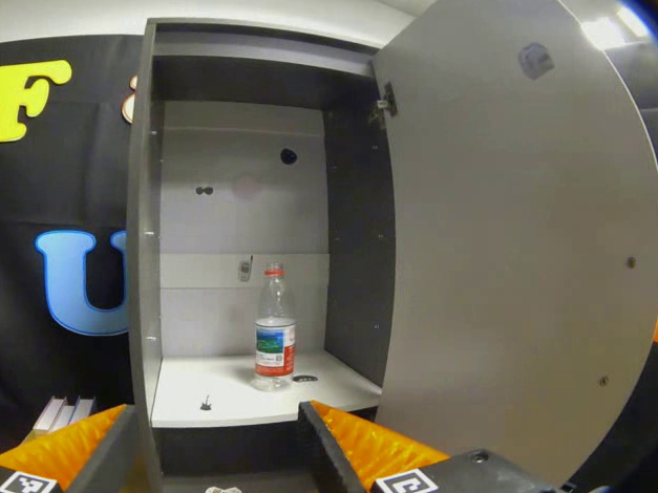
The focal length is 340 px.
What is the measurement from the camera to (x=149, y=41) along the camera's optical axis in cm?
33.3

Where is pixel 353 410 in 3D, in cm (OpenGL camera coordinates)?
(5.7, -28.6, -47.3)

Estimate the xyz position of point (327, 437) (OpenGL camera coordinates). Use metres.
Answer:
(0.006, -0.085, -0.115)

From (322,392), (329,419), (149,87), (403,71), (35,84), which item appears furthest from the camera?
(35,84)

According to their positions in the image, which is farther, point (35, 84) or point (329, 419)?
point (35, 84)

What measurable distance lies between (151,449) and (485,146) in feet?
1.926

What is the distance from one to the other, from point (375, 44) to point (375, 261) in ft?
1.397

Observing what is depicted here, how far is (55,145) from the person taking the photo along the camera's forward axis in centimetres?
60.6

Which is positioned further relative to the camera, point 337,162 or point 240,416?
point 337,162

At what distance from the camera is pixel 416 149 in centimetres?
43.9

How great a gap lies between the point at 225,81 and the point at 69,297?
66.5cm

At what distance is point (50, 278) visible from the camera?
0.593m

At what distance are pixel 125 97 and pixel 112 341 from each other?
75.9 centimetres

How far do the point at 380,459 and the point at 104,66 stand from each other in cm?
110.2

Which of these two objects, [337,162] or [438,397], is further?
[337,162]

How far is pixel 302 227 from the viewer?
0.734 metres

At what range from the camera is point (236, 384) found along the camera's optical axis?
50.1cm

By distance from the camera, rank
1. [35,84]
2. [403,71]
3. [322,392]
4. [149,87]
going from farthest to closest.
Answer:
[35,84] → [322,392] → [403,71] → [149,87]

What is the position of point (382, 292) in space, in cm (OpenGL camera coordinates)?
(8.9, -8.1, -53.7)

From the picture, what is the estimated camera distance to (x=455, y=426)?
33.4cm

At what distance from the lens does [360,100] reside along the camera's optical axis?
0.577m

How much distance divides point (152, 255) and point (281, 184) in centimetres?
35.3

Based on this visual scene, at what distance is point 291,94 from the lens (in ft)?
2.083
